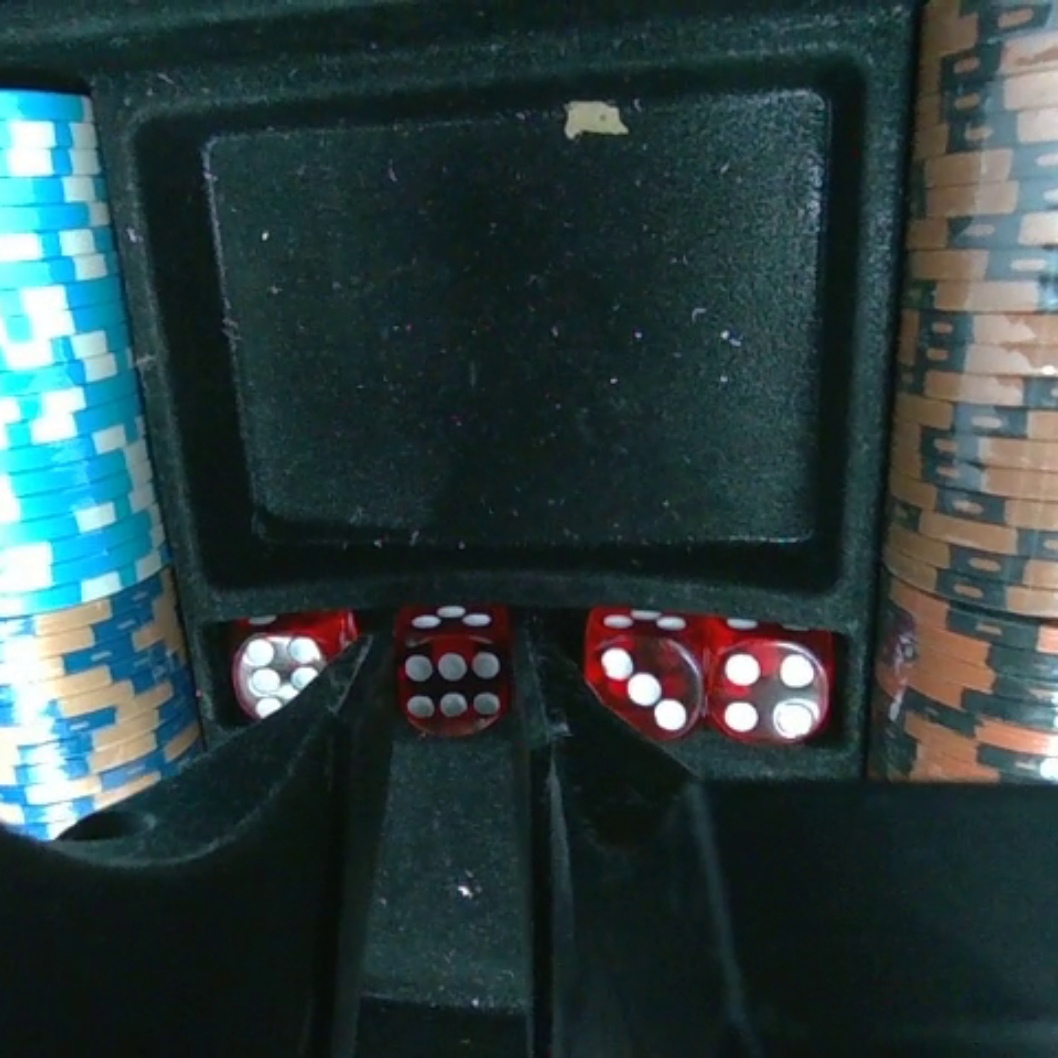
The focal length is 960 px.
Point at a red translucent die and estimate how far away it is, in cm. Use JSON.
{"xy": [452, 638], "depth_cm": 15.0}
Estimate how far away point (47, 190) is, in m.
0.121
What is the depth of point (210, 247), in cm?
14.7
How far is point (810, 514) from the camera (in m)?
0.145
